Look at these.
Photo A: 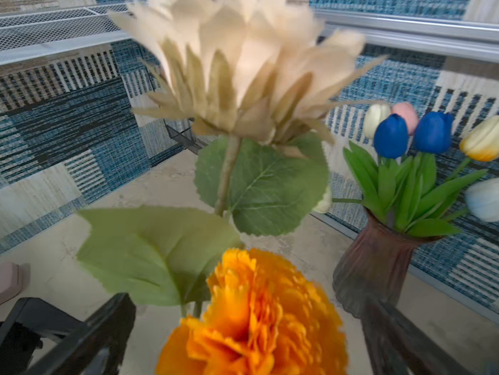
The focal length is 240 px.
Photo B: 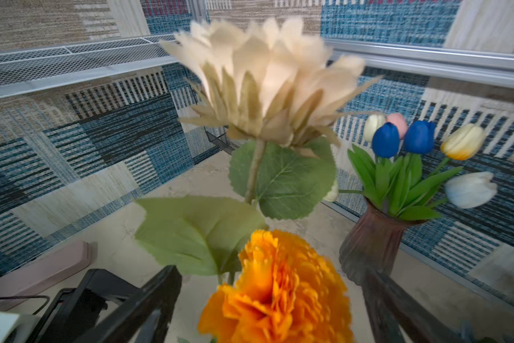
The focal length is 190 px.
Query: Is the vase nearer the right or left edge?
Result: Right.
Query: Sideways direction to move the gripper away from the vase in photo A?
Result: Left.
